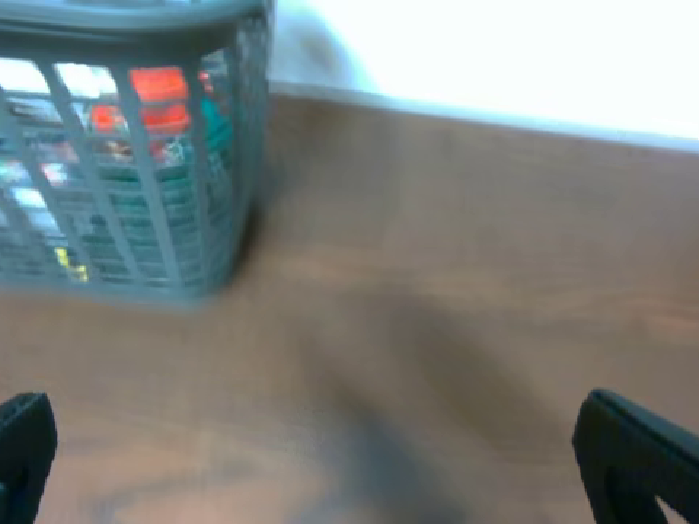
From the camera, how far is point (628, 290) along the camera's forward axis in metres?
0.506

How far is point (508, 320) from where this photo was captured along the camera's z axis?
0.461 m

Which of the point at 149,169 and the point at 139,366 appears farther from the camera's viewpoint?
the point at 139,366

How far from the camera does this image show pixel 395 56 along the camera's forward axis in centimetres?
64.1

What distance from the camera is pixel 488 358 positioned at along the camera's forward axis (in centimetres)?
43.0

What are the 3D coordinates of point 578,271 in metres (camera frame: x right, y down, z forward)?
(0.243, 0.010, 0.516)

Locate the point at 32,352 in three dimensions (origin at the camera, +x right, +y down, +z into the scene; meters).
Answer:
(-0.266, 0.076, 0.378)

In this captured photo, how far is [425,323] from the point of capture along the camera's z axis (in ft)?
1.464

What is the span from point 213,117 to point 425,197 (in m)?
0.347

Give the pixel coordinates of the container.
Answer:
(150, 249)

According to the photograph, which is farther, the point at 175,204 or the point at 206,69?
the point at 175,204

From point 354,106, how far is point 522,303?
382 mm

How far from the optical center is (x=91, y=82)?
0.234 metres

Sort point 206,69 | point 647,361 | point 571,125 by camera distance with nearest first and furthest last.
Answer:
point 206,69 < point 647,361 < point 571,125

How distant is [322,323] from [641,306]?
12.81 inches

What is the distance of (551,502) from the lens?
1.155ft

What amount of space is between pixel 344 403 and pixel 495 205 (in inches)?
12.51

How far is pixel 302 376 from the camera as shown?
15.55 inches
